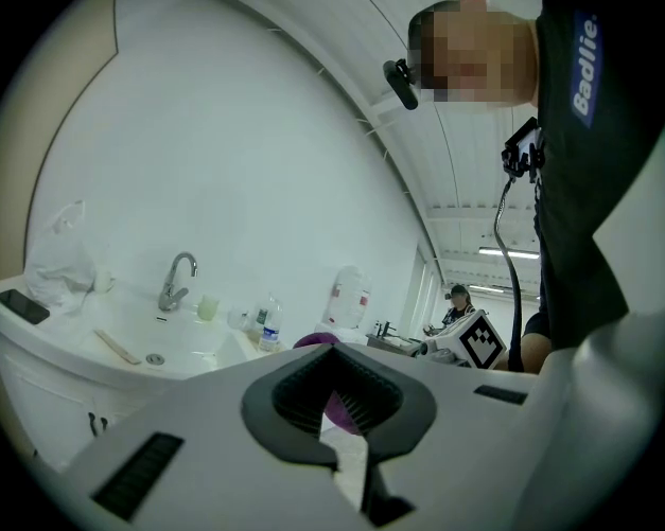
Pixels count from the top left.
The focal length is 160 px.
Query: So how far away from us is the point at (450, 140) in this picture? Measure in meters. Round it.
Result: Approximately 1.21 meters.
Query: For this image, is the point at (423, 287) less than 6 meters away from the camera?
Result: yes
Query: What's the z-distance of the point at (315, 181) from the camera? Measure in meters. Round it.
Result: Estimated at 1.01 meters.
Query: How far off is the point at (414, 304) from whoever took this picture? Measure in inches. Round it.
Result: 140 inches or so.
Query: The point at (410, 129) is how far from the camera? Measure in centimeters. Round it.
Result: The depth is 129 centimeters.
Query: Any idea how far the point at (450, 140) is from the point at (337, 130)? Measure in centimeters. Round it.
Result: Somewhere around 123 centimeters.
